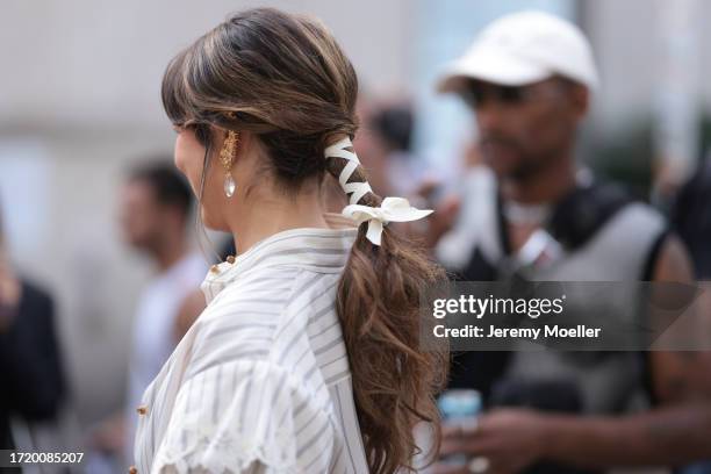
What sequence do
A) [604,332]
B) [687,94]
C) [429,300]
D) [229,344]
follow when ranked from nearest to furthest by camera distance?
[229,344] < [429,300] < [604,332] < [687,94]

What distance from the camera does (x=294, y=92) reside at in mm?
3602

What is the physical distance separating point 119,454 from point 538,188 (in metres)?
3.35

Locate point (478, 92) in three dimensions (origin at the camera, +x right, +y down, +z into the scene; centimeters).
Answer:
(36, -42, 667)

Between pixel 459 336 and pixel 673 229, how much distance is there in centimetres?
266

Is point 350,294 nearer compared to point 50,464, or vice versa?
point 350,294

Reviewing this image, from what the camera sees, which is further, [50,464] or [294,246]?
[50,464]

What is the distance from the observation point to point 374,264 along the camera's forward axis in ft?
12.2

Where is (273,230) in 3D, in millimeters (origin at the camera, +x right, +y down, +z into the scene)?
(-134, -10, 3722)

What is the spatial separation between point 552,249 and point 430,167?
529 centimetres

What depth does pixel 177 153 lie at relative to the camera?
149 inches

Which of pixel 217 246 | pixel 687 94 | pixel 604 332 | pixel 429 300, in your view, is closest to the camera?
pixel 429 300

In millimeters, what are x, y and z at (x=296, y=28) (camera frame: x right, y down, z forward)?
(-94, -334, 3650)

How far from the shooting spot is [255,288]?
353 centimetres

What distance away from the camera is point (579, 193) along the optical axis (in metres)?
6.31

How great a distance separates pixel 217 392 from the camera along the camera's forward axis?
3.32m

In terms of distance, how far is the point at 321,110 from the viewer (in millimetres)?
3647

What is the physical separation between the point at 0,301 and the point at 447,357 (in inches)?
125

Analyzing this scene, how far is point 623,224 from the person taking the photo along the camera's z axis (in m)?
5.96

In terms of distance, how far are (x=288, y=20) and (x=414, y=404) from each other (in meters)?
0.71

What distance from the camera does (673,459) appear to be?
5961mm

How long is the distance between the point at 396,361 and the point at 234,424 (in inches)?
22.5

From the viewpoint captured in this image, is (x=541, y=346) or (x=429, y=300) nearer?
(x=429, y=300)
